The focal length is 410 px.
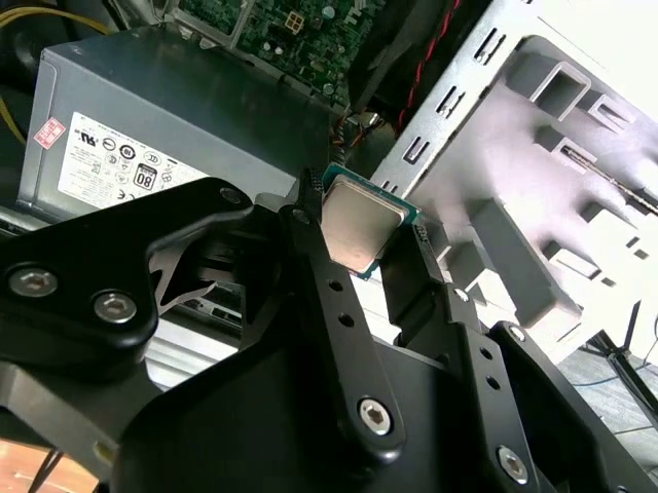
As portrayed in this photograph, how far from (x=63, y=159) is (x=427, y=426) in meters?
0.19

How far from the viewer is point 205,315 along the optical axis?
21.9cm

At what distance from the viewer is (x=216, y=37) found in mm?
263

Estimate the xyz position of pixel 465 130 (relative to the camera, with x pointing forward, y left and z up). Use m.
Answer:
(0.327, -0.111, 0.091)

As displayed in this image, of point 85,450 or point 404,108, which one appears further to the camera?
point 404,108

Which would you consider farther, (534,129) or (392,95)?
(534,129)

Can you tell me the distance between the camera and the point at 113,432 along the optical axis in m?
0.06

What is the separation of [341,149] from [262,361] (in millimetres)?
195

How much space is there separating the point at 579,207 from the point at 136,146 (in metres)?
0.36

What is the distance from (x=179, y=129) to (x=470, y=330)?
0.472 feet

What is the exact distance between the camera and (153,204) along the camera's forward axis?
9.1 centimetres

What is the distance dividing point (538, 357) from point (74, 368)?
103mm

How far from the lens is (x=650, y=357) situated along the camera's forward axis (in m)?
1.51

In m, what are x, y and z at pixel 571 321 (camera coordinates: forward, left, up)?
(0.247, -0.149, -0.048)

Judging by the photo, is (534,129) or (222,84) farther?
(534,129)

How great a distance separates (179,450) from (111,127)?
0.16 meters

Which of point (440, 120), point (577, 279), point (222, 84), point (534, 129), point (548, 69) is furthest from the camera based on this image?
point (577, 279)

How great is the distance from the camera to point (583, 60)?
296 mm

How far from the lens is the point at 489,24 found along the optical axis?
0.453ft

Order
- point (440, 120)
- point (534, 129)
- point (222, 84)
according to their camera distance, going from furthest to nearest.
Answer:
point (534, 129) > point (222, 84) > point (440, 120)

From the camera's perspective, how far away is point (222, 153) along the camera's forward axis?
7.13 inches

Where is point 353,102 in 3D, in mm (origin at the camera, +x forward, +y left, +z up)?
(175, -11, 61)

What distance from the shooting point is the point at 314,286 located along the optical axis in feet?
0.28
